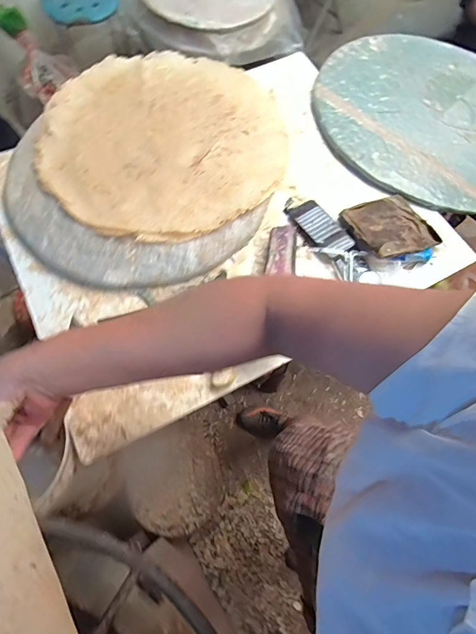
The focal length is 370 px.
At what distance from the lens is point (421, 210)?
0.877m

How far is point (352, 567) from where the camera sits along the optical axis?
261mm

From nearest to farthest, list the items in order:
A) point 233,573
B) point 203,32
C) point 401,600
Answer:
1. point 401,600
2. point 233,573
3. point 203,32

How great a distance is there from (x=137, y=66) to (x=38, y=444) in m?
0.988

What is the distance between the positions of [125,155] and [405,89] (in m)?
0.798

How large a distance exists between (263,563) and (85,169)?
50.09 inches

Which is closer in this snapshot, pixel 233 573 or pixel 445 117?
pixel 445 117

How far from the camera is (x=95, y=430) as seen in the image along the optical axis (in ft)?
2.227

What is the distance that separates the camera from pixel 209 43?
1.498 metres

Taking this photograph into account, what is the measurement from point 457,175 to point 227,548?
50.39 inches

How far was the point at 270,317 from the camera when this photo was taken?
12.32 inches

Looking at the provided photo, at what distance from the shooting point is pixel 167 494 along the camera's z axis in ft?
3.450

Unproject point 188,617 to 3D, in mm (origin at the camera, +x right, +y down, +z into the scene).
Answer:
(-63, 379, 467)

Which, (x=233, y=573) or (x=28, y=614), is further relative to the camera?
(x=233, y=573)

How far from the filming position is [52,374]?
1.055 ft

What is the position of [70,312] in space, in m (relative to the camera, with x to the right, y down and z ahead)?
(-0.355, -0.009, 0.785)

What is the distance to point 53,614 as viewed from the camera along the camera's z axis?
0.260m

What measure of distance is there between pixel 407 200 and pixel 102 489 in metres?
1.032

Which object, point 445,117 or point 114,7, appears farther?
point 114,7

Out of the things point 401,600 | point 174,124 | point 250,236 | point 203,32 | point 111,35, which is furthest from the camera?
point 111,35

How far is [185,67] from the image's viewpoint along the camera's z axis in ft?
3.339

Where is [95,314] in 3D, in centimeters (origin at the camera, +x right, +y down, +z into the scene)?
(-30.3, -0.6, 78.4)

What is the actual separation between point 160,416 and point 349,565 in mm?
494
